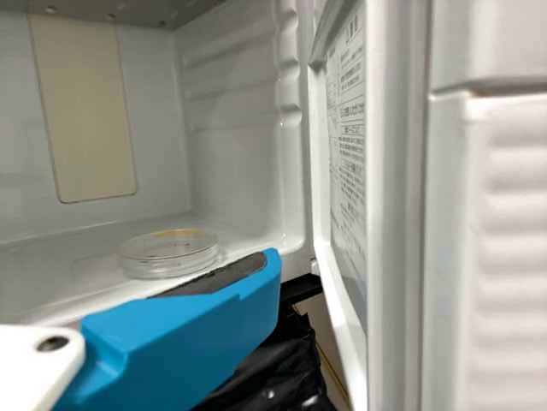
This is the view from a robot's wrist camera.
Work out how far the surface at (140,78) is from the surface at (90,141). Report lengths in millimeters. Roughly 110 millimeters.
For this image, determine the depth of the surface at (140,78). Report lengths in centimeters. It's roughly 52.6 centimeters from the lens.
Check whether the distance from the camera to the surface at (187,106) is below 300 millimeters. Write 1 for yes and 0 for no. 0
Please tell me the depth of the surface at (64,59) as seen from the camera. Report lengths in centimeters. The camera is 46.9 centimeters from the surface at (64,59).
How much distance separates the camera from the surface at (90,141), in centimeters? The surface at (90,141) sits about 49.7 centimeters away.
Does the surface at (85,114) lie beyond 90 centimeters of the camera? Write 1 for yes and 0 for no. 0
